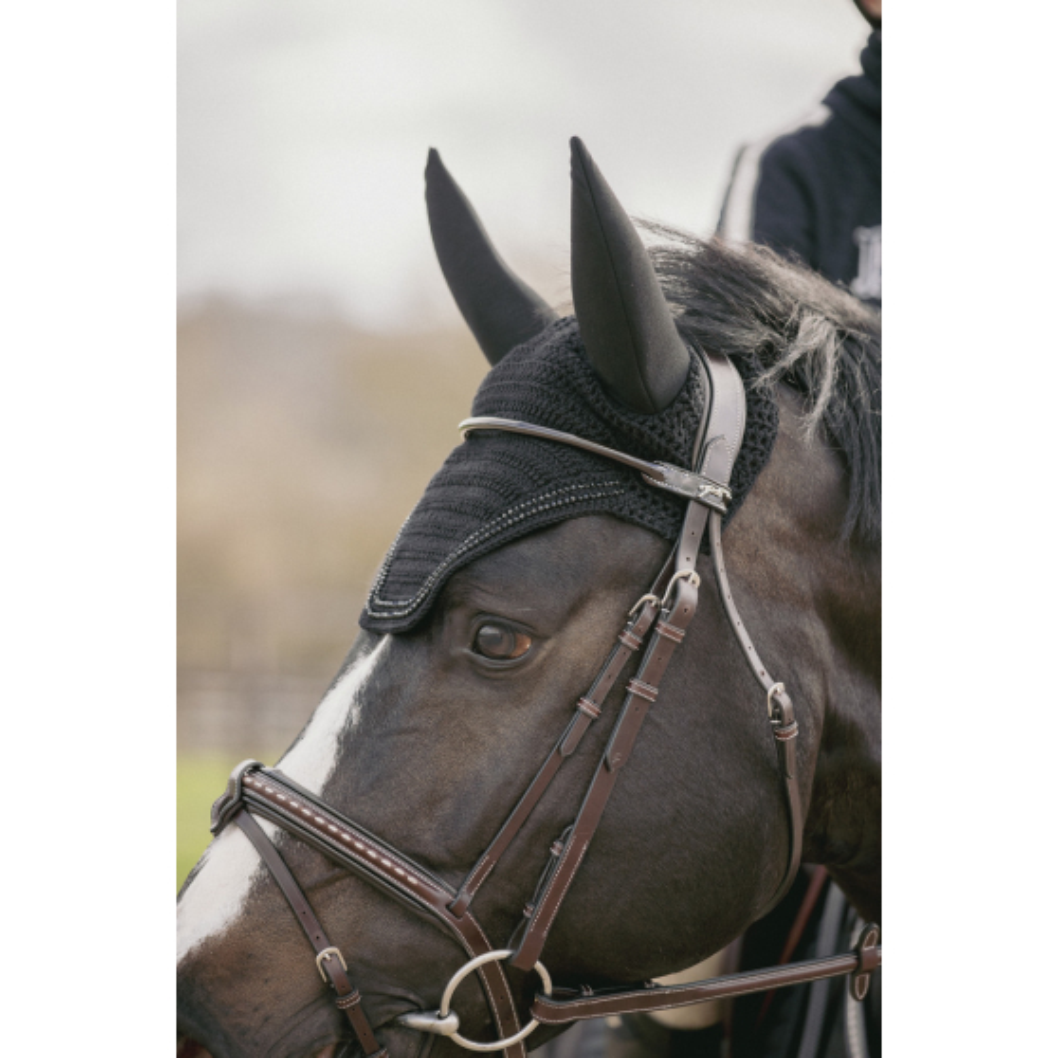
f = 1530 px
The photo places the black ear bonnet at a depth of 972 mm.
